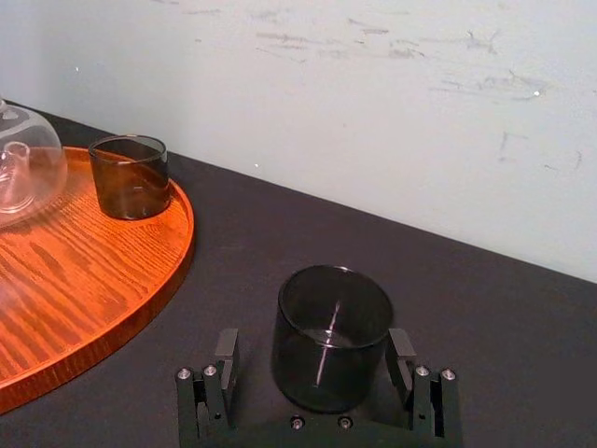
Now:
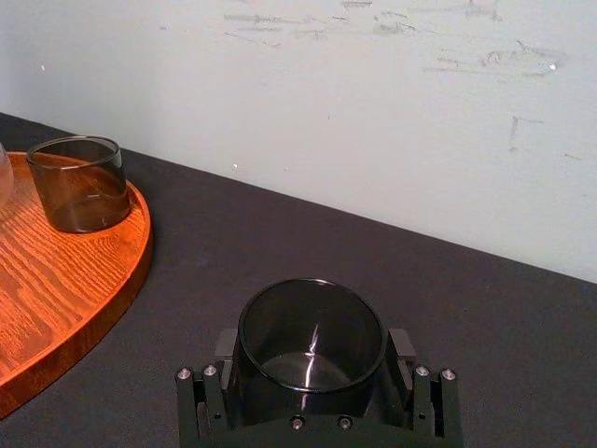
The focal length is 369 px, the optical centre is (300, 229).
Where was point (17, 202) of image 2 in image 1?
[70, 191]
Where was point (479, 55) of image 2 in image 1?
[477, 80]
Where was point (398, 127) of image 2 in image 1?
[406, 137]
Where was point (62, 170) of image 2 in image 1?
[118, 164]
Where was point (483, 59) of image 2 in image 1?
[480, 83]
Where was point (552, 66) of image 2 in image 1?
[536, 93]
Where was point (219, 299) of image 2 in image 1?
[257, 278]
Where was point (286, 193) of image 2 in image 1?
[303, 191]
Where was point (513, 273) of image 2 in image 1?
[500, 264]
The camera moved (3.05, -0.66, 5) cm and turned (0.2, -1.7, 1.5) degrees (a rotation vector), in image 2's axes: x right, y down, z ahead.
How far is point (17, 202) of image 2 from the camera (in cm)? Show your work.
Match in image 1: (70, 191)
Lens distortion: small
Without the rotation = (70, 191) rotated by (-0.2, 1.7, -1.5) degrees = (84, 199)
Disparity in x = 84 - 17 = 67 px
Pixels from centre = 84 - 300 = -216 px
Depth = (focal length * move right - pixels from centre * move ahead) / disparity = (369 * 3.05 - (-216) * 5) / 67 = (1125.45 - (-1080)) / 67 = 2205.45 / 67 = 32.9 cm
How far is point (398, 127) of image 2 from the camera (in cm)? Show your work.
Match in image 1: (406, 137)
Lens distortion: small
Without the rotation = (406, 137) rotated by (-0.2, 1.7, -1.5) degrees = (415, 135)
Disparity in x = 415 - 398 = 17 px
Pixels from centre = 415 - 300 = 115 px
Depth = (focal length * move right - pixels from centre * move ahead) / disparity = (369 * 3.05 - 115 * 5) / 17 = (1125.45 - 575) / 17 = 550.45 / 17 = 32.4 cm
